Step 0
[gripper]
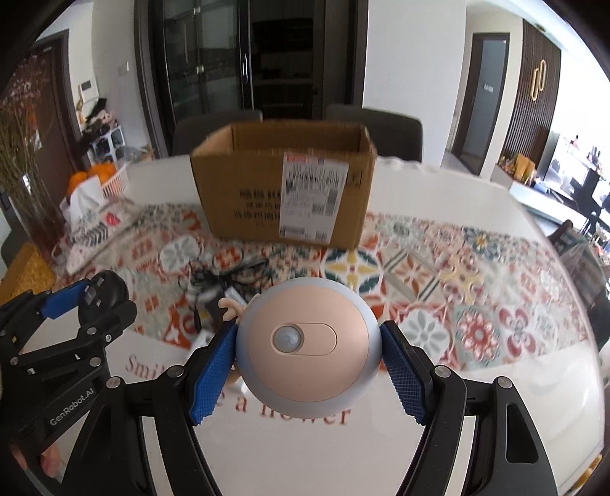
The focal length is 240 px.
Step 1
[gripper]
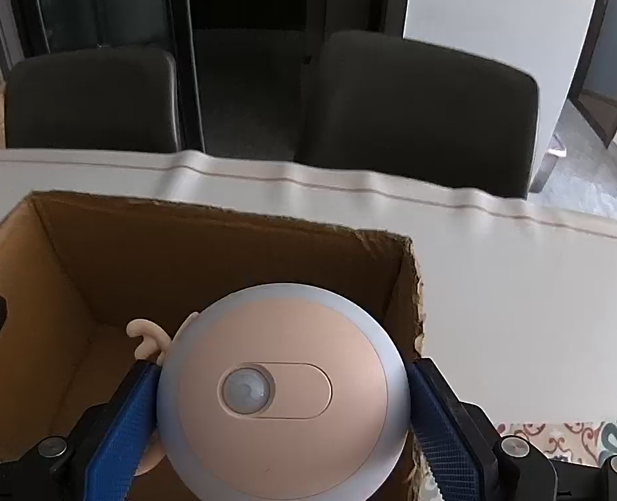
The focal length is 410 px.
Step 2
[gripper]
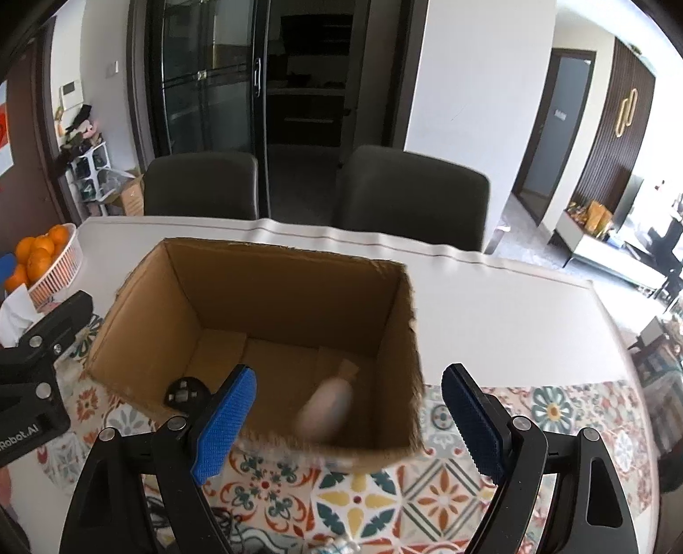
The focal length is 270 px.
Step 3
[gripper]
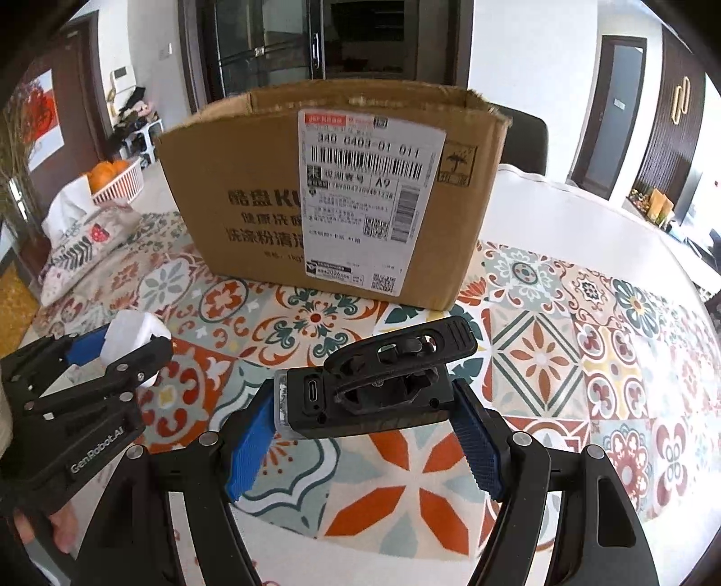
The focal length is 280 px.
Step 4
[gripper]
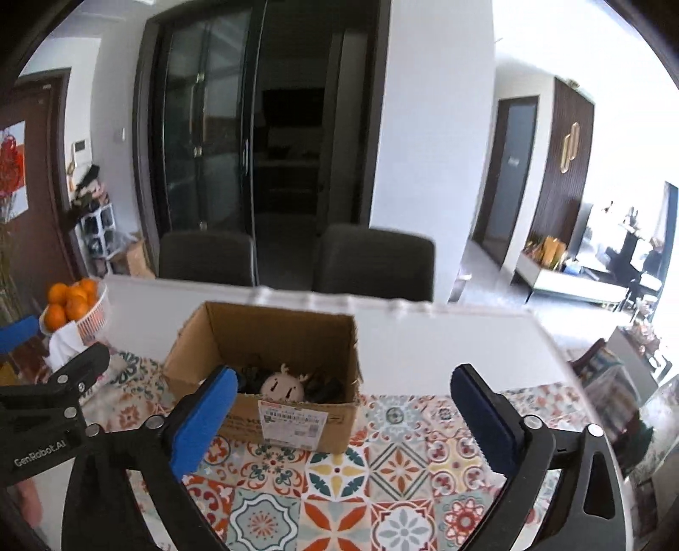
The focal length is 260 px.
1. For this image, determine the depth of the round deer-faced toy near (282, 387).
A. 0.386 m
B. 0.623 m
A.
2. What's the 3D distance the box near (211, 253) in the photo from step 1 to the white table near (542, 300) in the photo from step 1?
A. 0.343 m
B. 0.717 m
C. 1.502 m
A.
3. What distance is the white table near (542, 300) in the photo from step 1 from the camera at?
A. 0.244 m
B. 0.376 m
B.
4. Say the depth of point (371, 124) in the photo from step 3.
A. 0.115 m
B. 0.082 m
A.
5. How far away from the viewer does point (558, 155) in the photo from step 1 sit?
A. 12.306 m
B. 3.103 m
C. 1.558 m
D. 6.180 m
C.
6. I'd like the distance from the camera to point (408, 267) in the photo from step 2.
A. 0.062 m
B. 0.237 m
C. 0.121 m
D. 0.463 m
D.
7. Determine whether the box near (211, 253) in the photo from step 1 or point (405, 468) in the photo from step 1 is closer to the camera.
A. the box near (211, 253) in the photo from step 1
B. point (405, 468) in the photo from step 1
B.
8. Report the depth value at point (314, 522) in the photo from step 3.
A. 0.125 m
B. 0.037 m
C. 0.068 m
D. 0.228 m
A.
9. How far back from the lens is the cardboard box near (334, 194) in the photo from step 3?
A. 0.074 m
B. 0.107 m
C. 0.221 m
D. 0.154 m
D.
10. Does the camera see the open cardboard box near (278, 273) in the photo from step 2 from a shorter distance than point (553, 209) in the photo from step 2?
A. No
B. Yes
B.
